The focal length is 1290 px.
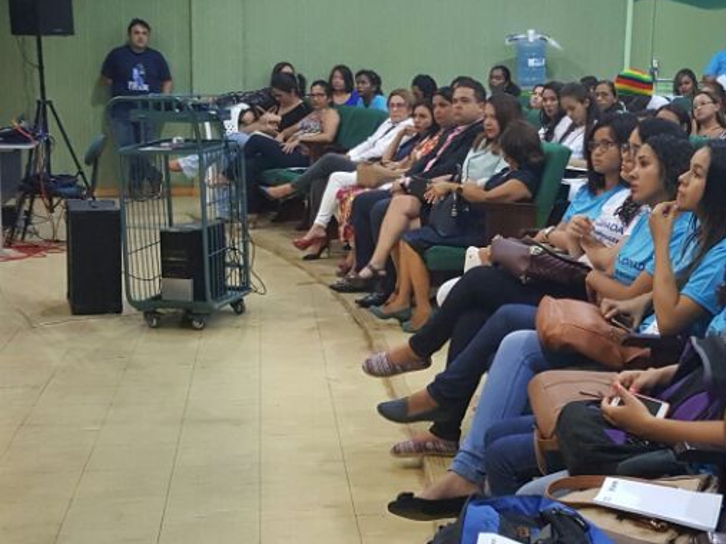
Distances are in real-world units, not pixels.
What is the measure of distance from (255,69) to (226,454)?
741cm

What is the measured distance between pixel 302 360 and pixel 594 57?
6.87 m

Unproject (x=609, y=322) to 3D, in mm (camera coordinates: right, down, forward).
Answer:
(655, 135, 3374)

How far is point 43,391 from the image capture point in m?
4.80

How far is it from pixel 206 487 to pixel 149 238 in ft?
9.75

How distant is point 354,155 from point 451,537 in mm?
6713

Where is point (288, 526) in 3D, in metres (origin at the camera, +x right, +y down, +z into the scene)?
(-0.20, 0.68, 3.44)

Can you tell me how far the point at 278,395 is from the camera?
4748mm

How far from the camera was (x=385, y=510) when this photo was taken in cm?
354

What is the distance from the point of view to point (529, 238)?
496 cm

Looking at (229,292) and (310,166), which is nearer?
(229,292)

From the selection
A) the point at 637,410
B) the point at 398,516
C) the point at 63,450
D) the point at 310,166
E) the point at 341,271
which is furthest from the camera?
the point at 310,166

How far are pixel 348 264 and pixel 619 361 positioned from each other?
3940 mm

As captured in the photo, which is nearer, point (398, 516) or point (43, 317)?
point (398, 516)

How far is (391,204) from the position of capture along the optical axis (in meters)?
6.42

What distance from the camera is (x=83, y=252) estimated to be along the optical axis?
6.03 meters

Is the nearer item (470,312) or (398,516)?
(398,516)

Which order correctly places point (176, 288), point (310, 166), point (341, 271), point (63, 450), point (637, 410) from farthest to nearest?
point (310, 166) > point (341, 271) > point (176, 288) > point (63, 450) > point (637, 410)

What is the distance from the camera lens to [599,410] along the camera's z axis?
8.21ft

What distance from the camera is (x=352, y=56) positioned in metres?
11.2

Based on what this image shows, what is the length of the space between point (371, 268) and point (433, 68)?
205 inches

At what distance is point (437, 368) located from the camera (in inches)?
198

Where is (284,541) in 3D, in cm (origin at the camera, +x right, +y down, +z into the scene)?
(-20, 70, 333)
